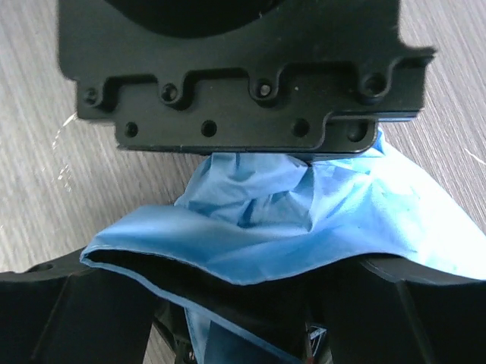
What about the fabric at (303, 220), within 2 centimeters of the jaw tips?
No
